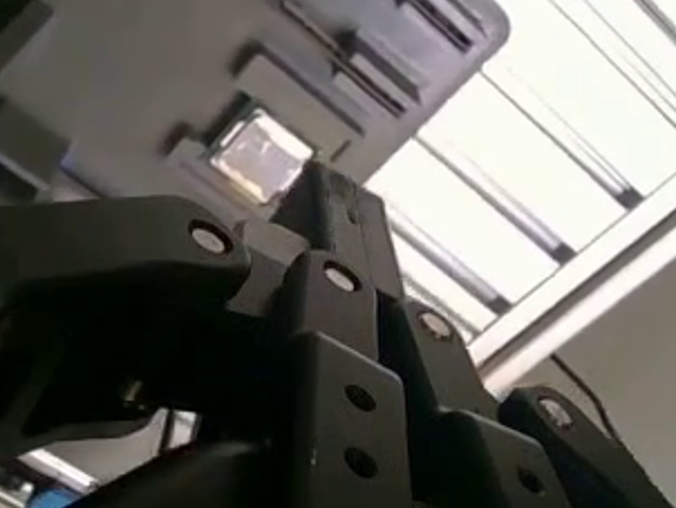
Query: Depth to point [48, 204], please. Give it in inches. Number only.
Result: 3.9
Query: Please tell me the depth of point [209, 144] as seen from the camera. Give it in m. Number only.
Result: 0.366
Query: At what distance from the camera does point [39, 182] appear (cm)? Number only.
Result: 33.9
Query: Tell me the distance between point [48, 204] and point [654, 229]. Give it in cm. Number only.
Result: 35.9
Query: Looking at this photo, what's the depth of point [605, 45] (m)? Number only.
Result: 0.363
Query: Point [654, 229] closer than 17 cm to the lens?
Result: Nope.
